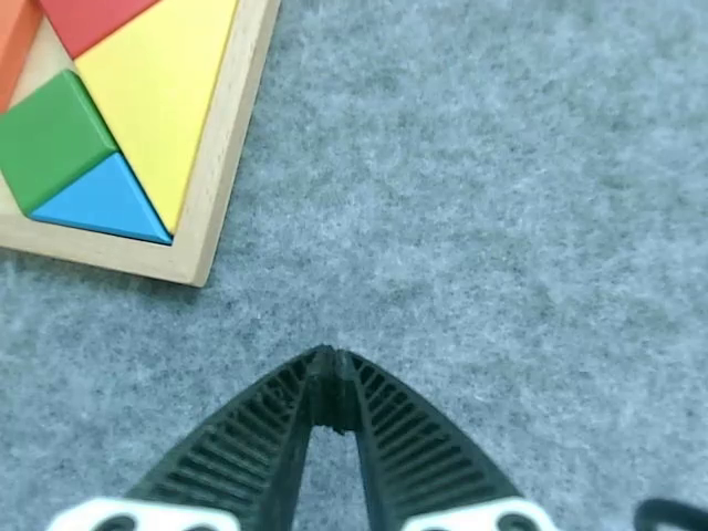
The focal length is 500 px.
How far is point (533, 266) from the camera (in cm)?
13.7
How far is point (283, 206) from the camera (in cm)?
15.1
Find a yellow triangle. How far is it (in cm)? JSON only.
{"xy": [148, 76], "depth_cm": 15.3}
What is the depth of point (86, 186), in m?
0.150
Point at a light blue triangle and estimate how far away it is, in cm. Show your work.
Pixel: (106, 201)
Edge pixels: (100, 231), (114, 153)
Span in the image = sqrt((114 - 100)**2 + (231 - 153)**2) = 79 px
Actual span ~ 2.4 cm
Depth = focal length * actual span / span in the image = 500 * 2.4 / 79 = 15.2 cm
